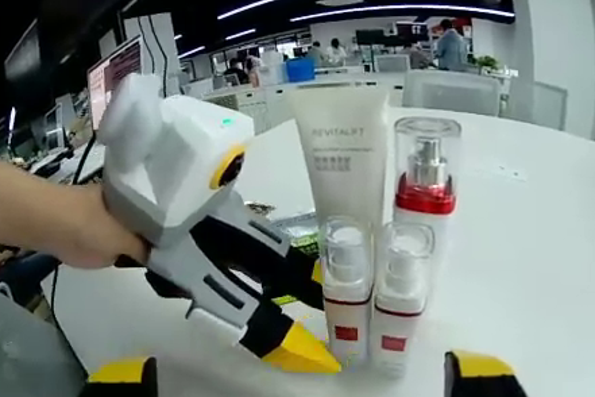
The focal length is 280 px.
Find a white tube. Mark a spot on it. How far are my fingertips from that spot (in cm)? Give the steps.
Where the fingertips would meet: pixel (324, 347), depth ≈ 12.8 cm
White tube: pixel (344, 127), depth ≈ 15.7 cm
Ahead = object depth - fingertip depth = 15.7 - 12.8 = 2.9 cm
Right of the fingertips ≈ 1.5 cm
Down from the fingertips ≈ -11.6 cm
Distance = sqrt(ahead^2 + right^2 + down^2) = sqrt(2.9^2 + 1.5^2 + (-11.6)^2) = 12.1 cm
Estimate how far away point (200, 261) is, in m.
0.15
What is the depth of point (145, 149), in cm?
11.2
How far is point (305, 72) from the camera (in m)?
2.57
